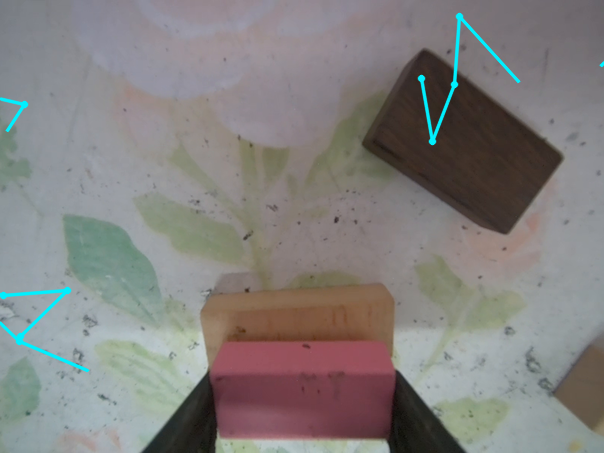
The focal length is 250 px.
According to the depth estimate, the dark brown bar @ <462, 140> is 8 cm from the camera.
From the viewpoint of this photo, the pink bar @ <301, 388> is 8 cm away.
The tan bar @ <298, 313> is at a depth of 10 cm.
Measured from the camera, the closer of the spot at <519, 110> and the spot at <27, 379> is the spot at <519, 110>.
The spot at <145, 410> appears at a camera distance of 12 cm.
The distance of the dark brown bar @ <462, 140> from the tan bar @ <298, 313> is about 8 cm.
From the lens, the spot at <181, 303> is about 11 cm away.
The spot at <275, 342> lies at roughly 9 cm from the camera.
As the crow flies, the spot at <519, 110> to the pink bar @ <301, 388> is 12 cm.
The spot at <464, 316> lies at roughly 11 cm from the camera.
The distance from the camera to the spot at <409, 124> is 8 cm.
